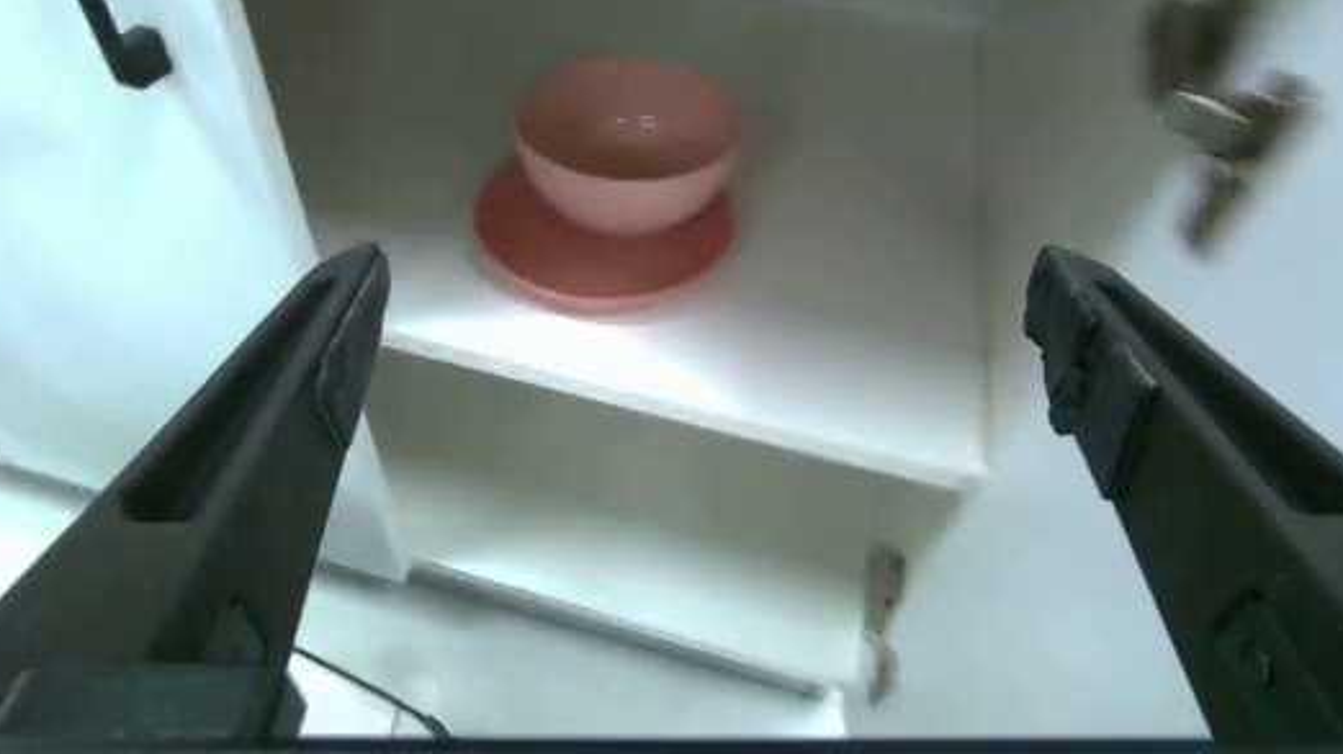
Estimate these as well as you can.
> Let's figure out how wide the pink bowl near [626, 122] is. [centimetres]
Something like 12.9 cm.
